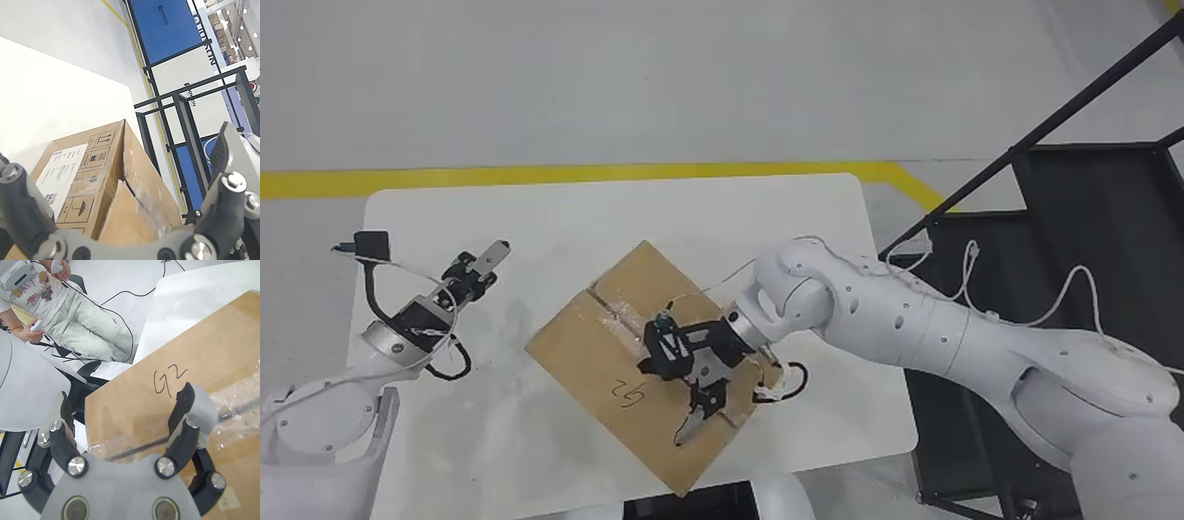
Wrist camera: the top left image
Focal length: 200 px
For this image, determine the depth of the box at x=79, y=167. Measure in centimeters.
28.4cm.
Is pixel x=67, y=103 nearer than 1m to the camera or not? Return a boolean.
True
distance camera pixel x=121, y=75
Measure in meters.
2.398m.
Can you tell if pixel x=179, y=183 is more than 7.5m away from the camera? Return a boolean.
False
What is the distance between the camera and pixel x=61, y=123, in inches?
16.7in.
